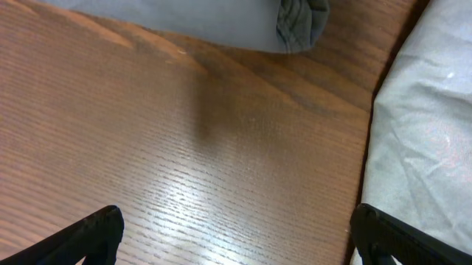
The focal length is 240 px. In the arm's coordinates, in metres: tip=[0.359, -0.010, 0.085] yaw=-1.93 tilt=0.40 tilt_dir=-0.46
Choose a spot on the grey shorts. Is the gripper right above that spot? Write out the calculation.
Grey shorts: pixel (273, 26)
Going straight down, the gripper lands at: (231, 168)
Gap right in the image ≈ 0.023 m
Gap up in the image ≈ 0.094 m
Image right, in the arm's axes = (cos(yaw), sin(yaw)) = (cos(-1.93), sin(-1.93)) = (-0.352, -0.936)
Image up, in the arm's axes = (-sin(yaw), cos(yaw)) = (0.936, -0.352)
Move = gap right × image right + gap up × image up = 0.023 × (-0.352, -0.936) + 0.094 × (0.936, -0.352) = (0.080, -0.055) m
New position = tip + move = (0.359, -0.010) + (0.080, -0.055) = (0.439, -0.065) m
Distance to move = √(0.080² + (-0.055)²) = 0.097 m
Lined up (within 0.02 m)? 0.097 ≥ 0.02, so no
